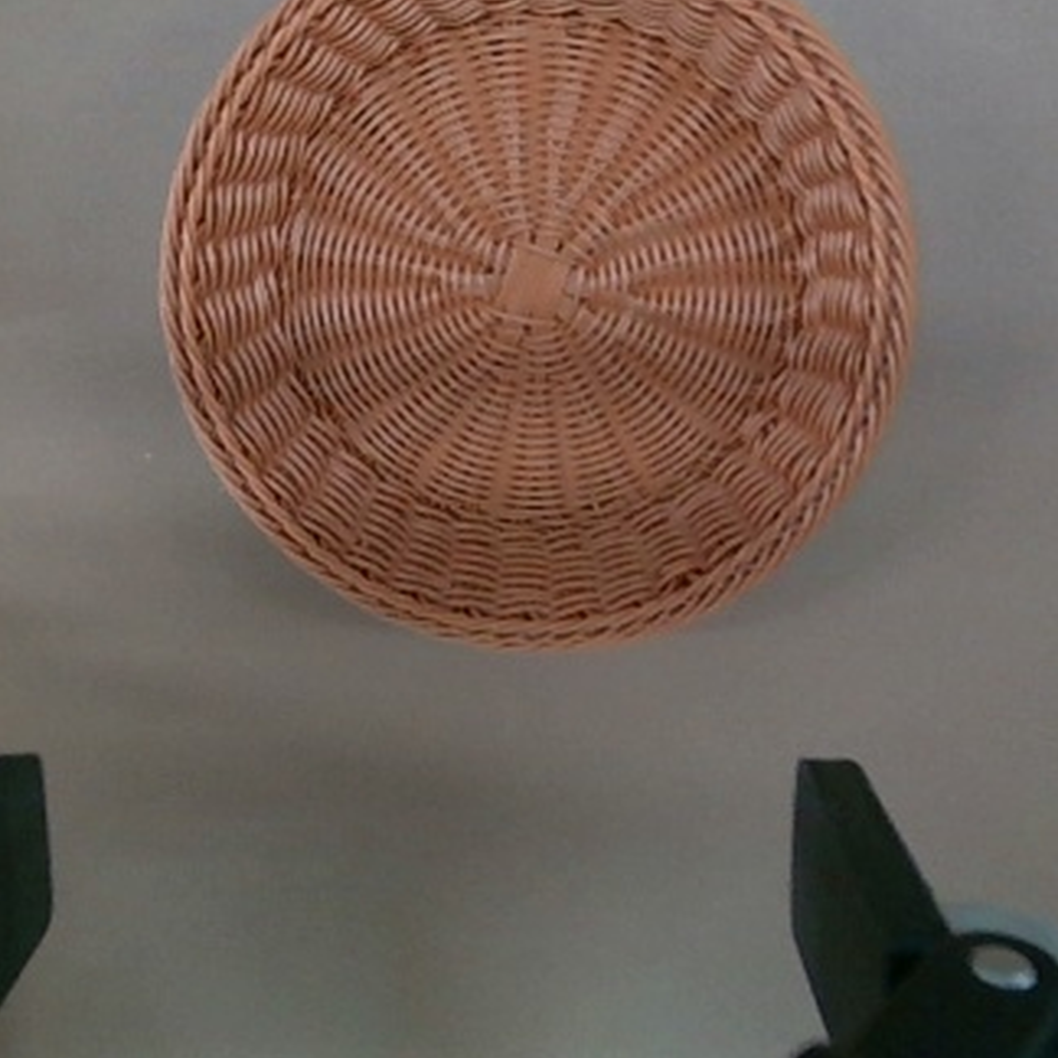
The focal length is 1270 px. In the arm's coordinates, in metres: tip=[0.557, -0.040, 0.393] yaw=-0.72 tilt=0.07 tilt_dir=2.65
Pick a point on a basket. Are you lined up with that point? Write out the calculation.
Basket: pixel (533, 272)
Going straight down, the gripper lands at: (550, 330)
Offset right in the picture ~ -0.006 m
Offset up in the picture ~ 0.024 m
Picture right, in the arm's axes = (cos(yaw), sin(yaw)) = (cos(-0.72), sin(-0.72)) = (0.752, -0.659)
Picture up, in the arm's axes = (-sin(yaw), cos(yaw)) = (0.659, 0.752)
Move = offset right * picture right + offset up * picture up = -0.006 * (0.752, -0.659) + 0.024 * (0.659, 0.752) = (0.011, 0.022) m
Goal = tip + move = (0.557, -0.040) + (0.011, 0.022) = (0.568, -0.018) m
Length of the move = sqrt(0.011**2 + 0.022**2) = 0.025 m
Lined up (within 0.02 m)? 0.025 >= 0.02, so no
